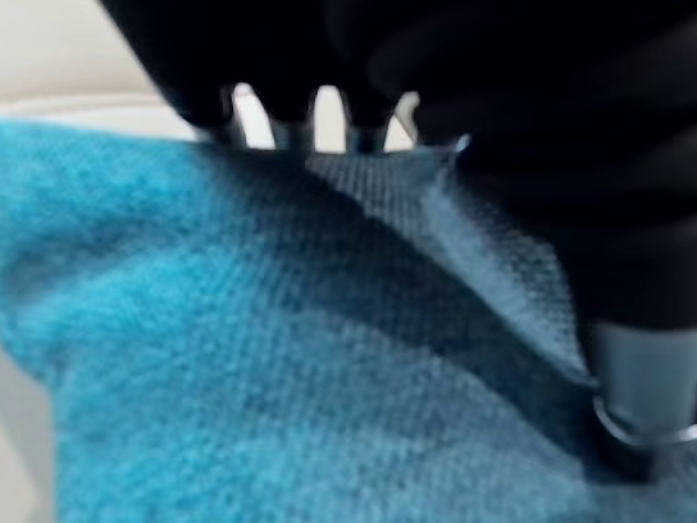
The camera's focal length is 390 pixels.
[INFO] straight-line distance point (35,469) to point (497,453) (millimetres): 155
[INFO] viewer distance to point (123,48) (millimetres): 240
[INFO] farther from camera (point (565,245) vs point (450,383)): point (450,383)
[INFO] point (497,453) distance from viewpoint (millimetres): 82
